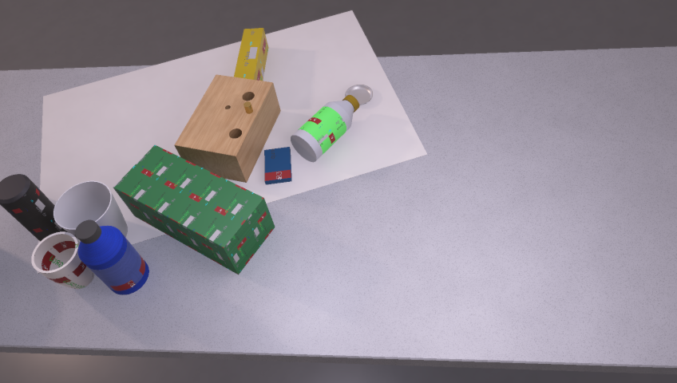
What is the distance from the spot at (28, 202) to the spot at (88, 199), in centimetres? 9.0 centimeters
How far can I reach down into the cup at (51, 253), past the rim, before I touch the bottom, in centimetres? 7.1 centimeters
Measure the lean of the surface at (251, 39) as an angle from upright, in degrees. 90 deg
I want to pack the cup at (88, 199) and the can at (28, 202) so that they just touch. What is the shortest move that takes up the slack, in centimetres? 1.8 centimeters
